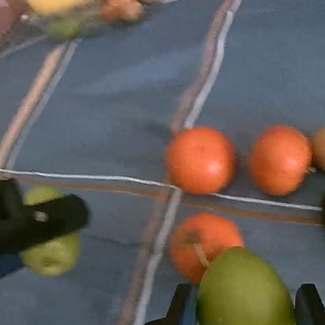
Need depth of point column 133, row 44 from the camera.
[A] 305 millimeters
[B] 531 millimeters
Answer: [A] 305 millimeters
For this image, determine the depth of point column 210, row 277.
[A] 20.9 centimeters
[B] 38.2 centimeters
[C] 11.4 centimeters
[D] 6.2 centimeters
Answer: [C] 11.4 centimeters
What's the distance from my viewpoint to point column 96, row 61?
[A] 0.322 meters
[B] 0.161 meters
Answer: [A] 0.322 meters
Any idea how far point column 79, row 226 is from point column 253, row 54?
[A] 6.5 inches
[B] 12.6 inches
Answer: [A] 6.5 inches
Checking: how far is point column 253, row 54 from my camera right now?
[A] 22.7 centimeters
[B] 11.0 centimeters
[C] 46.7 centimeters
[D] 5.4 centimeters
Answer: [A] 22.7 centimeters
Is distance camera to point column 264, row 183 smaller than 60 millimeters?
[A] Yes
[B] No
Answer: [B] No
